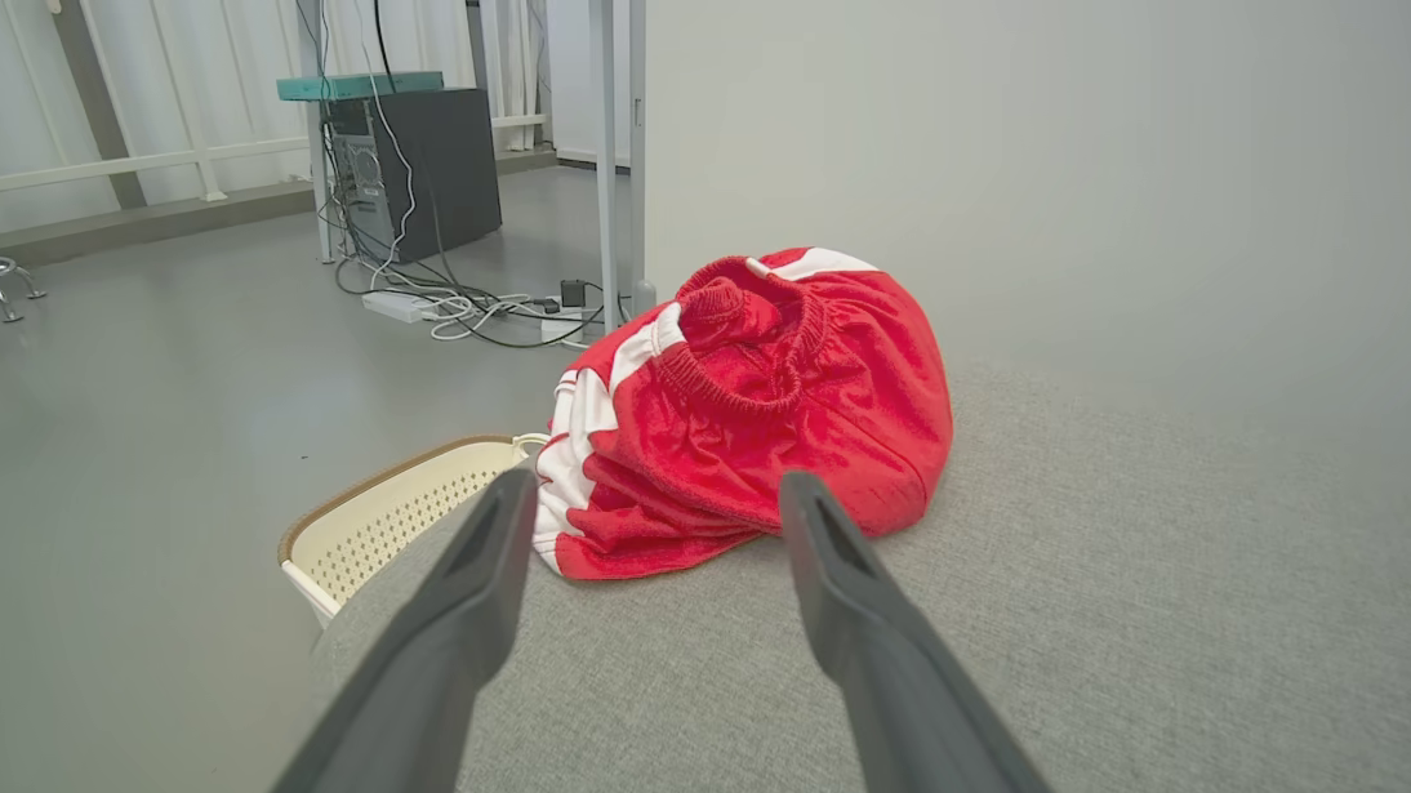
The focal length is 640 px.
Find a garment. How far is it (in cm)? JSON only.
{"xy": [768, 378], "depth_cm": 32.0}
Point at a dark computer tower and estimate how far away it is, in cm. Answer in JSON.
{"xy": [436, 117], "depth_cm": 194.0}
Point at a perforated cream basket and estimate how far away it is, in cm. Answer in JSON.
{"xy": [350, 537], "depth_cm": 68.6}
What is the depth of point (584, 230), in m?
2.277
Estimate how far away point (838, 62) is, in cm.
74.5
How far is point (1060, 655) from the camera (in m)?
0.241
